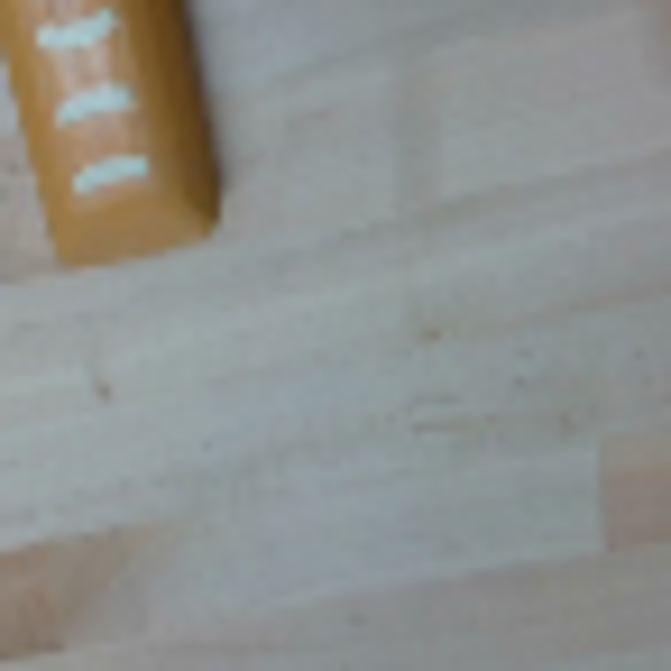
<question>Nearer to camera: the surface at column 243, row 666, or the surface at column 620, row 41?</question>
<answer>I'd say the surface at column 620, row 41.</answer>
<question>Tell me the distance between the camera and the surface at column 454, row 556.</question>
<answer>I'd say 392 mm.</answer>
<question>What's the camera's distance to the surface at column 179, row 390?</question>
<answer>The depth is 368 mm.</answer>
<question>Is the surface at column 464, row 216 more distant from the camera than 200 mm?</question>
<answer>Yes</answer>
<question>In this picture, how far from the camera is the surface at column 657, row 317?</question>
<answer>357 mm.</answer>
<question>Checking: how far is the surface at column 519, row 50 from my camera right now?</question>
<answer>That's 327 mm.</answer>
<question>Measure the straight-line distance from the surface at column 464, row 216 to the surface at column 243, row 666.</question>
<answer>Just about 152 mm.</answer>
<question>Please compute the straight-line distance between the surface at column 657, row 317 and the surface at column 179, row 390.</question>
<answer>That's roughly 154 mm.</answer>
